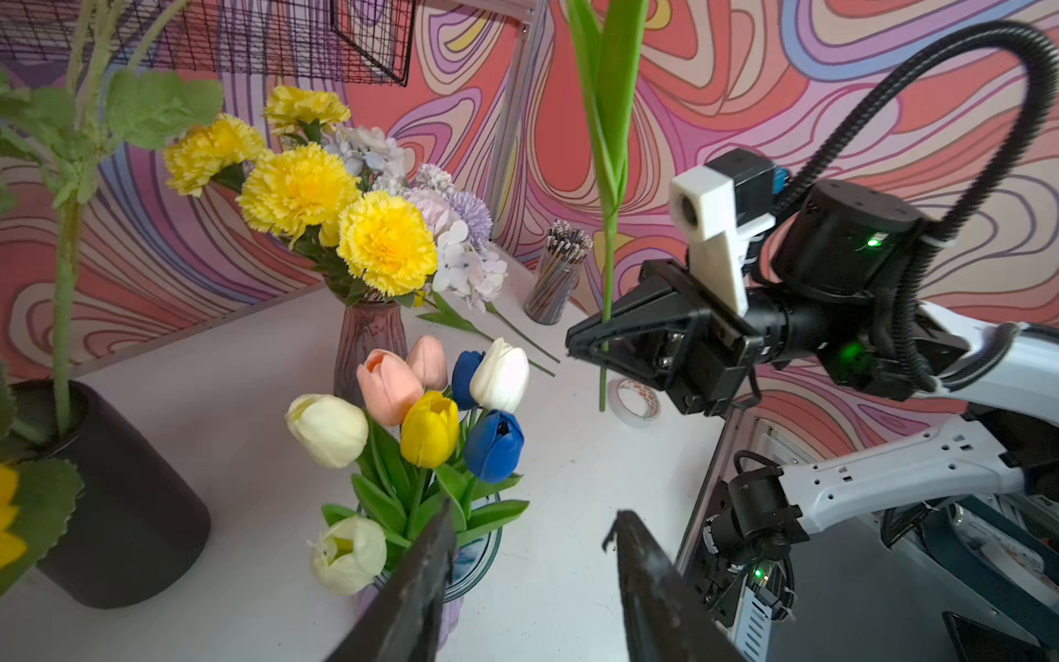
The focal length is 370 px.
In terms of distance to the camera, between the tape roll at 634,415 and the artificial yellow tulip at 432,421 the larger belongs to the tape roll.
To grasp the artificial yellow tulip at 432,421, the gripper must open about 31 millimetres.
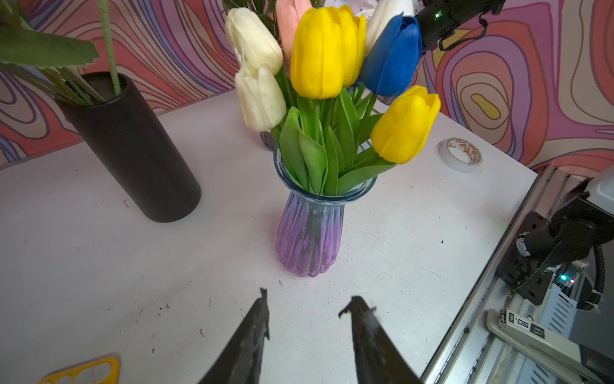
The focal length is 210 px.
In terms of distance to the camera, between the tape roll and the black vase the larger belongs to the tape roll.
